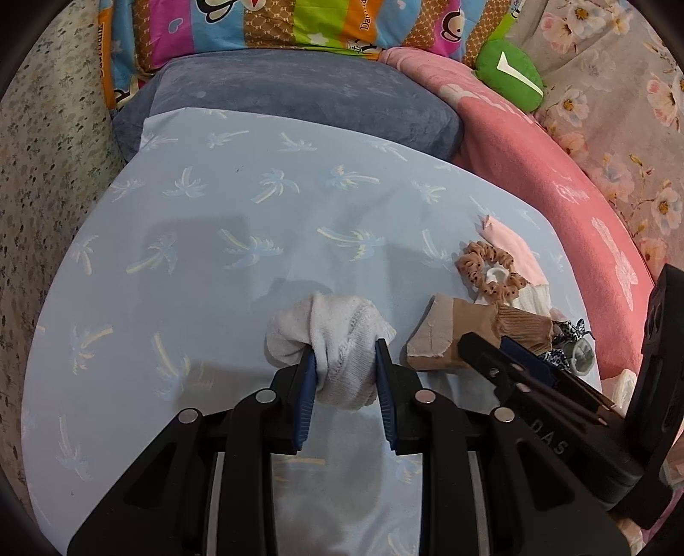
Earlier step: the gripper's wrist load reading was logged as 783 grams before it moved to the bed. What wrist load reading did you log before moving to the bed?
783 grams

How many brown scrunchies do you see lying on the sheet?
There is one brown scrunchie.

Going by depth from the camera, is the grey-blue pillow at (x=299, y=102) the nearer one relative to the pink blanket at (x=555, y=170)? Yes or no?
yes

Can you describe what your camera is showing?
A black two-jawed gripper is holding a bunched white cloth item over a light blue patterned sheet, with small items on the right and colourful bedding behind.

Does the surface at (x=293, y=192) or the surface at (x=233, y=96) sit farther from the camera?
That's the surface at (x=233, y=96).

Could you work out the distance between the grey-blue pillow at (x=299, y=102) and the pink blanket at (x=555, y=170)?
That's roughly 22.7 inches.

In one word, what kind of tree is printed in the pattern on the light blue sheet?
Palm

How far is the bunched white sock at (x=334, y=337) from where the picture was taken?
The depth is 4.4 inches.

